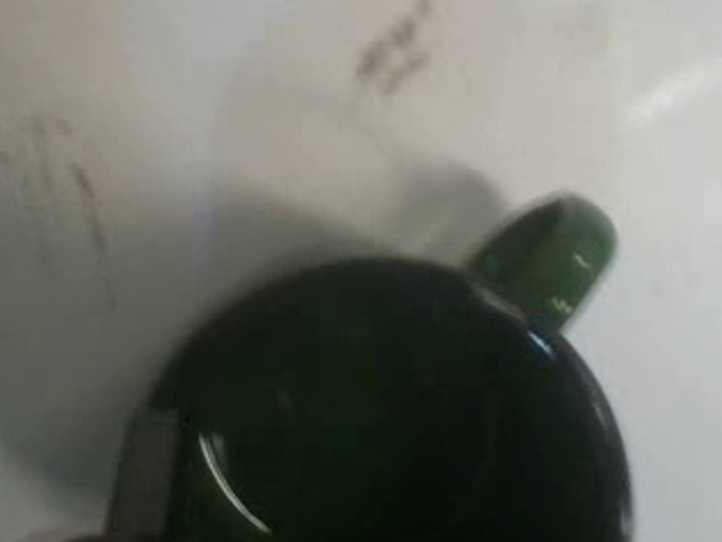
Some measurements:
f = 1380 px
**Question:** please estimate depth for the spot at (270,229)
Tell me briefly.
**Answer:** The spot at (270,229) appears at a camera distance of 13 in.

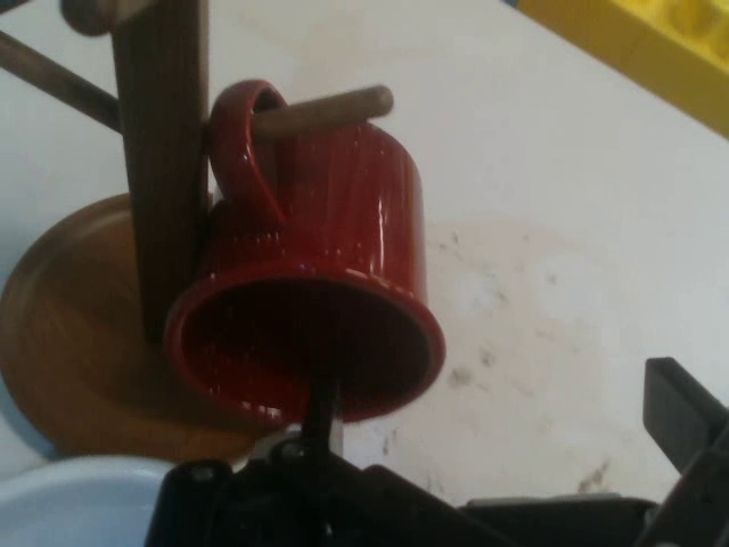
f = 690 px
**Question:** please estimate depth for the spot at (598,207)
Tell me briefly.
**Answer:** The spot at (598,207) appears at a camera distance of 18 in.

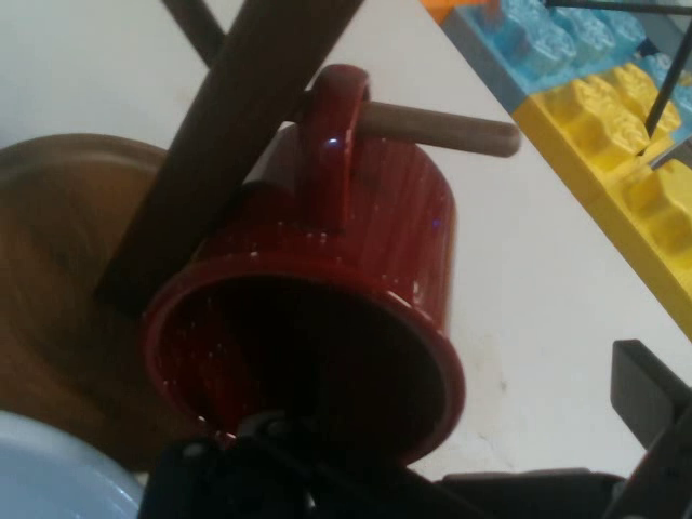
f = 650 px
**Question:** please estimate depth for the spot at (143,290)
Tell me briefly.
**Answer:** The spot at (143,290) appears at a camera distance of 10 in.

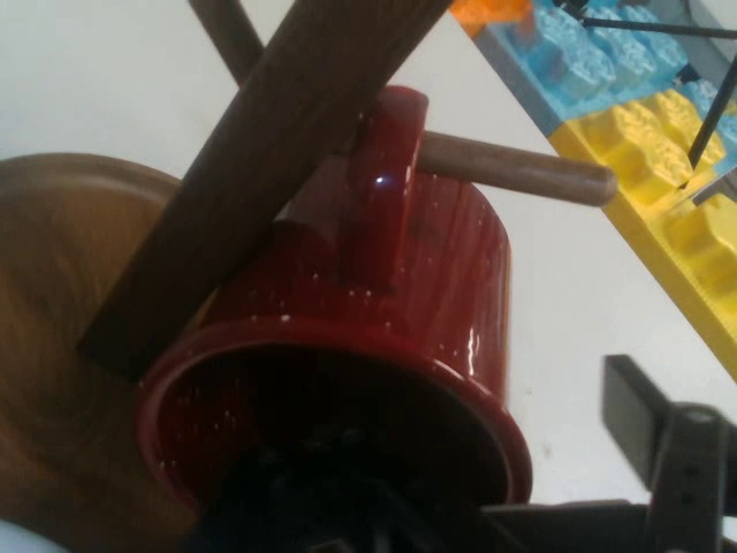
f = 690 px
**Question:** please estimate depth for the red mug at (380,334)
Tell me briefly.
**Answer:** The red mug at (380,334) appears at a camera distance of 6 in.

